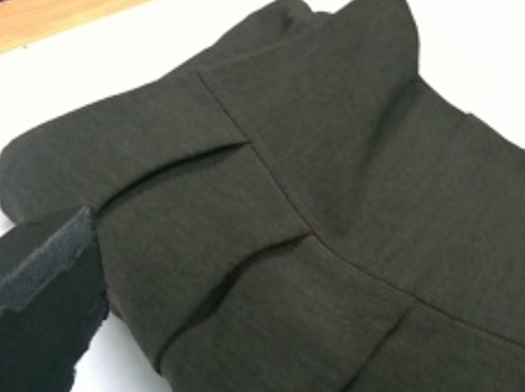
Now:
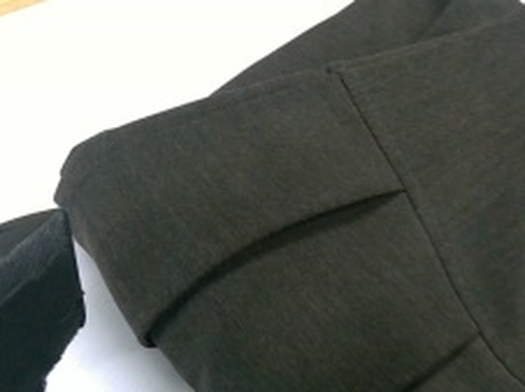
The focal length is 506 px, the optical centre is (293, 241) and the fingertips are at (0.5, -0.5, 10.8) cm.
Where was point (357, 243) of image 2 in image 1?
[214, 179]
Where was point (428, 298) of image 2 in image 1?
[267, 207]
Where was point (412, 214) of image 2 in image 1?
[255, 157]
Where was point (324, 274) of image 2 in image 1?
[188, 200]
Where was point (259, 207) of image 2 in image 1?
[137, 160]
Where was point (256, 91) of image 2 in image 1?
[137, 91]
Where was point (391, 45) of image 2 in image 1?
[239, 53]
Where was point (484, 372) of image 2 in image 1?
[315, 255]
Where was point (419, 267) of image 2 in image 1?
[261, 190]
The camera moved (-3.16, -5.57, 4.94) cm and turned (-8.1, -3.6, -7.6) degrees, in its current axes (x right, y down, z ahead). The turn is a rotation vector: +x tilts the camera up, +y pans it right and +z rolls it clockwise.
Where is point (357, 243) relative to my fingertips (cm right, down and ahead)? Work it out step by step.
Match in image 1: (214, 179)
Lens distortion: small
Corrected for the turn = (214, 179) rotated by (8.1, 3.6, 7.6) degrees = (258, 97)
Disparity in y = 97 − 243 = -146 px
Pixels from centre = 97 − 241 = -144 px
Depth = (focal length × move down − pixels from centre × move ahead) / disparity = (506 × (-5.57) − (-144) × 4.94) / (-146) = (-2818.42 − (-711.36)) / (-146) = -2107.06 / (-146) = 14.4 cm
Right of the camera = (x − centre x) × depth / focal length = (357 − 293) × 14.4 / 506 = 1.8 cm
Down from the camera = (y − centre y) × depth / focal length = (243 − 241) × 14.4 / 506 = 0.1 cm
Offset = (right, down, depth) − fingertips = (1.8, 0.1, 14.4) − (0.5, -0.5, 10.8) = (1.3, 0.6, 3.6) cm
Between the fingers? no
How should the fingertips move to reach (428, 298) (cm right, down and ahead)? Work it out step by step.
Match in image 1: (267, 207)
Lens distortion: small
Corrected for the turn = (267, 207) rotated by (8.1, 3.6, 7.6) degrees = (308, 133)
Disparity in y = 133 − 298 = -165 px
Pixels from centre = 133 − 241 = -108 px
Depth = (focal length × move down − pixels from centre × move ahead) / disparity = (506 × (-5.57) − (-108) × 4.94) / (-165) = (-2818.42 − (-533.52)) / (-165) = -2284.9 / (-165) = 13.8 cm
Right of the camera = (x − centre x) × depth / focal length = (428 − 293) × 13.8 / 506 = 3.7 cm
Down from the camera = (y − centre y) × depth / focal length = (298 − 241) × 13.8 / 506 = 1.6 cm
Offset = (right, down, depth) − fingertips = (3.7, 1.6, 13.8) − (0.5, -0.5, 10.8) = (3.2, 2.1, 3.0) cm
Between the fingers? no
